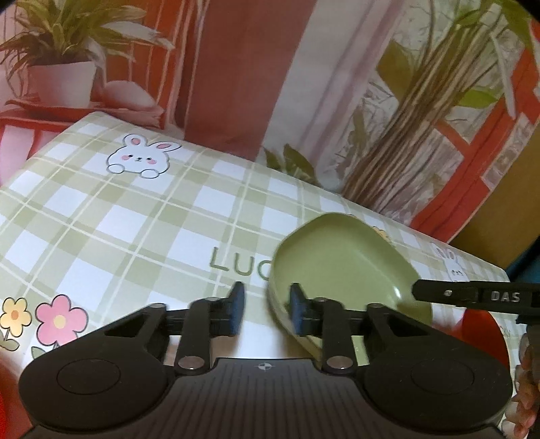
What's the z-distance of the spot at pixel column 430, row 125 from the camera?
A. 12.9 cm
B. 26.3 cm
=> B.
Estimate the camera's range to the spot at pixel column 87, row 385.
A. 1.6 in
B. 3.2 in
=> A.
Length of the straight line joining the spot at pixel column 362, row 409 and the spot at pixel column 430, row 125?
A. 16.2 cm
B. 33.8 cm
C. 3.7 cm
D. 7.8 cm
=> B.
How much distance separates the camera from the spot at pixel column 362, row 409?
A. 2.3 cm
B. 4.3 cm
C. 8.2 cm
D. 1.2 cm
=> B.
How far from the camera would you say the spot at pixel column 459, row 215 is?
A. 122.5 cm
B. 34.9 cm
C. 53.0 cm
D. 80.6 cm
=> B.
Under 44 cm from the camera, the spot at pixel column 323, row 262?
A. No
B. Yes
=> B.
